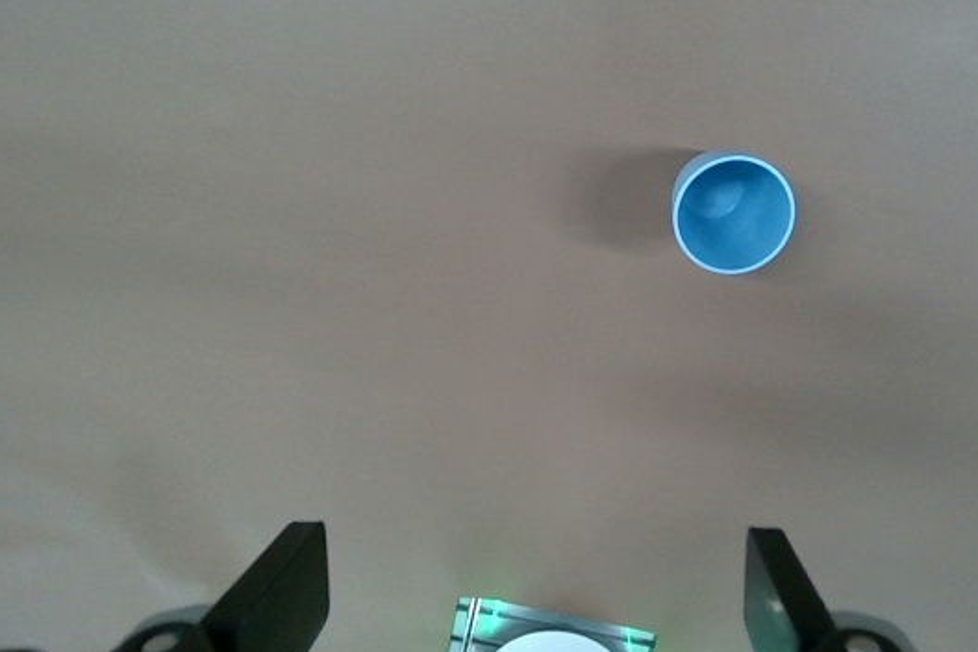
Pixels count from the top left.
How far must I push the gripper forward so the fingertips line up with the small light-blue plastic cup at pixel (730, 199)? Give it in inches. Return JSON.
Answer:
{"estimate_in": 16.1}
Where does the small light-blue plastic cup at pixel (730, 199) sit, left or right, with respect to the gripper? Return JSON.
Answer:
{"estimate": "right"}
